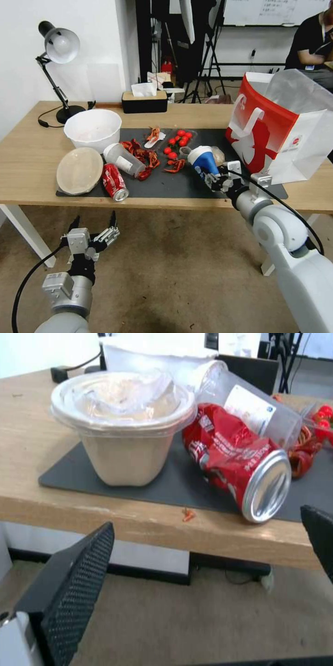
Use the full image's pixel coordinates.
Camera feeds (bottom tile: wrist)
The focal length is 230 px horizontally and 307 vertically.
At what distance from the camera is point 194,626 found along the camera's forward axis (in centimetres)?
100.8

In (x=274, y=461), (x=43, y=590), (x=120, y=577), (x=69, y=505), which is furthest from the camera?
(x=120, y=577)

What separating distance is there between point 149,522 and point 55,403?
0.360ft

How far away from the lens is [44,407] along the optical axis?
0.442 metres

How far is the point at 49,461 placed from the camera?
288 mm

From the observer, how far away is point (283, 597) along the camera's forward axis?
3.651ft

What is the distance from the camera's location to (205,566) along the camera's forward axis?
4.108 ft

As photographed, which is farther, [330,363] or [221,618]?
[330,363]

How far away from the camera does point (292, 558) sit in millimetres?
194

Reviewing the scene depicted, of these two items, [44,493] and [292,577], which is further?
[292,577]

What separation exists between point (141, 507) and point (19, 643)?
0.162 meters

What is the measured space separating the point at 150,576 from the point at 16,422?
2.992 ft

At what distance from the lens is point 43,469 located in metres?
0.275

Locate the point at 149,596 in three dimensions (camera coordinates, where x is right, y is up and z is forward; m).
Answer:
(-0.083, -0.358, 1.120)

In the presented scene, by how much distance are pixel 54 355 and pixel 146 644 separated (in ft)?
2.952

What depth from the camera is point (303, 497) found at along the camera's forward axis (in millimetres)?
240

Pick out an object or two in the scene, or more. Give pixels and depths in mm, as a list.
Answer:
- can [238,460]: 194 mm

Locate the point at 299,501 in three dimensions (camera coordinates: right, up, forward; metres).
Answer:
(0.146, -0.002, 0.234)
